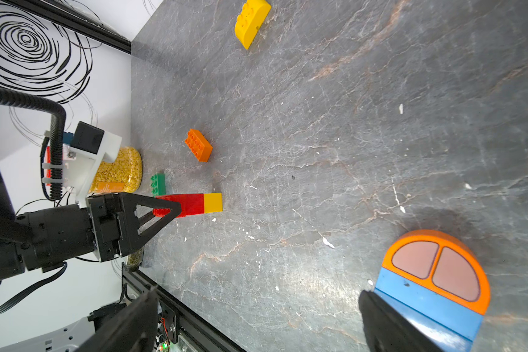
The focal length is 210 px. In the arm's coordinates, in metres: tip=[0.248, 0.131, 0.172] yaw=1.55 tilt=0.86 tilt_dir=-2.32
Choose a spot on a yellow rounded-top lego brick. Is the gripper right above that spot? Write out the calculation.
Yellow rounded-top lego brick: at (249, 12)
Where the gripper would land: (361, 245)
Offset right in the picture ≈ -0.138 m
Offset up in the picture ≈ 0.302 m
Picture right, in the arm's axes = (cos(yaw), sin(yaw)) = (cos(1.55), sin(1.55)) = (0.021, 1.000)
Picture up, in the arm's axes = (-sin(yaw), cos(yaw)) = (-1.000, 0.021)
Move = offset right * picture right + offset up * picture up = -0.138 * (0.021, 1.000) + 0.302 * (-1.000, 0.021) = (-0.305, -0.132) m
Target = tip + move = (0.248, 0.131) + (-0.305, -0.132) = (-0.057, -0.001) m
Distance to move = sqrt((-0.305)^2 + (-0.132)^2) = 0.332 m
Lined up (within 0.02 m)? 0.332 >= 0.02, so no
